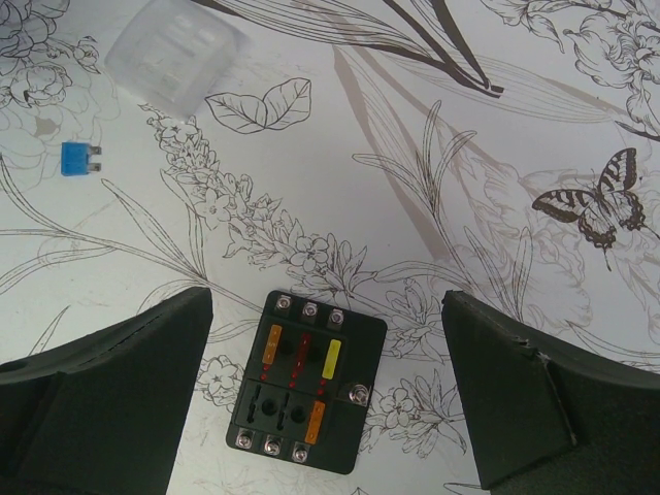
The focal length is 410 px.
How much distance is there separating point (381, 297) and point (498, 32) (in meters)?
0.20

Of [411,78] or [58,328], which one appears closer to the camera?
[58,328]

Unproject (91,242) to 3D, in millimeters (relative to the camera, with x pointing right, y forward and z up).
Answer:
(-134, 223, 4)

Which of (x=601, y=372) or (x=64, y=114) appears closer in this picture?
(x=601, y=372)

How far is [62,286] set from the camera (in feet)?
0.71

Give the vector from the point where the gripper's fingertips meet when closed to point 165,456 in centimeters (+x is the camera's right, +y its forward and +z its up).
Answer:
(-4.0, -4.0, -3.8)

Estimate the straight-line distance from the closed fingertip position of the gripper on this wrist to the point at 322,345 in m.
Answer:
0.07

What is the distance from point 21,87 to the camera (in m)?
0.23

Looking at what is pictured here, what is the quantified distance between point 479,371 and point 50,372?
10.3cm

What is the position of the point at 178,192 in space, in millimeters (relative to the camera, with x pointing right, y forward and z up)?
(-89, 233, 33)

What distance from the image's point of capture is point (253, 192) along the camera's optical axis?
239 mm

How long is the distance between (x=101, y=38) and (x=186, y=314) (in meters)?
0.21

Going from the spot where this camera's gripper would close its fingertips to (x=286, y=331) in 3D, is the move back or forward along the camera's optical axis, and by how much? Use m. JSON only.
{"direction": "forward", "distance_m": 0.059}

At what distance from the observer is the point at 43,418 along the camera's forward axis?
6.3cm

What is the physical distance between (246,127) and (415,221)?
117 millimetres

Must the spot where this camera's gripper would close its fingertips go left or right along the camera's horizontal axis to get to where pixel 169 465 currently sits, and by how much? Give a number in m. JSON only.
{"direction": "left", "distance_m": 0.041}

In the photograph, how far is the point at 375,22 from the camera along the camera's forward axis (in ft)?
0.88

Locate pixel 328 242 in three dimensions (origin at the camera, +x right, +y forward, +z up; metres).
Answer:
(-0.003, 0.240, 0.004)

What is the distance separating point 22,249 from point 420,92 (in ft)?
0.83

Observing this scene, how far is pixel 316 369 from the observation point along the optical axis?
20.6 centimetres

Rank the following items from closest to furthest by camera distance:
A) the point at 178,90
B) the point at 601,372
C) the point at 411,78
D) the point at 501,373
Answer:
1. the point at 601,372
2. the point at 501,373
3. the point at 178,90
4. the point at 411,78

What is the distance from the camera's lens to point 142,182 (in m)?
0.23

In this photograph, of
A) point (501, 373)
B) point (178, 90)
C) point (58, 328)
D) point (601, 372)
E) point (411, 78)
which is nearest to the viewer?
point (601, 372)

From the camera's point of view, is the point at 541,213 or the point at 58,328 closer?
the point at 58,328

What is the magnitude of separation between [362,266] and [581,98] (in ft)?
0.65

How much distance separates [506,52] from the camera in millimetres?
278

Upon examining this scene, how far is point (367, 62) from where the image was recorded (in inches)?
10.34
